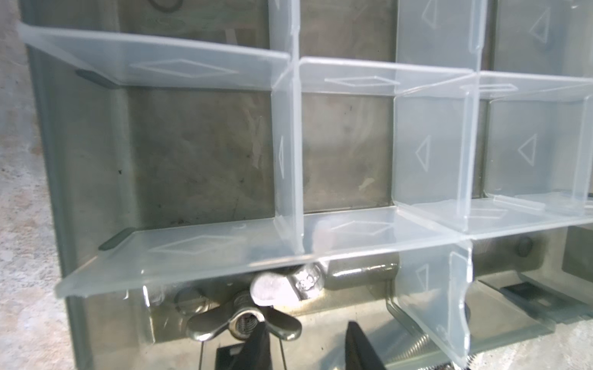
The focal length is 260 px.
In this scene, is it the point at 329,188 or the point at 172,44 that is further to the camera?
the point at 329,188

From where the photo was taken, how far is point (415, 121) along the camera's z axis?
133 mm

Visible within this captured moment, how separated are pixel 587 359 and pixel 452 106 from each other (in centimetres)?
30.9

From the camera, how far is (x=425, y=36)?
0.122 metres

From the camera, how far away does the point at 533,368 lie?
0.217 metres

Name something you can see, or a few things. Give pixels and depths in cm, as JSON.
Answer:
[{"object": "silver wing nut", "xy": [243, 318], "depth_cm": 12.9}, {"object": "silver screw", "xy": [305, 280], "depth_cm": 13.6}]

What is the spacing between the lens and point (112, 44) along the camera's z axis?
0.075 meters

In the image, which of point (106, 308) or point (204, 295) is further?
point (204, 295)

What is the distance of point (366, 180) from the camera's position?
0.154 meters

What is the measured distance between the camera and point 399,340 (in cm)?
13.6

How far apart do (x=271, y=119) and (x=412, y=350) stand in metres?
0.132

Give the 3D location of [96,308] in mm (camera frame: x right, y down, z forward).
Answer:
(-72, 41, 96)

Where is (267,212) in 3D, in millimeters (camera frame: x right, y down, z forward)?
(-16, 14, 143)

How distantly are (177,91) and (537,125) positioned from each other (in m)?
0.192

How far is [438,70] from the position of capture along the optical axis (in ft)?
0.306

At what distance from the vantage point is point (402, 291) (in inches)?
6.21

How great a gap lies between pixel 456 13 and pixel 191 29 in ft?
0.383
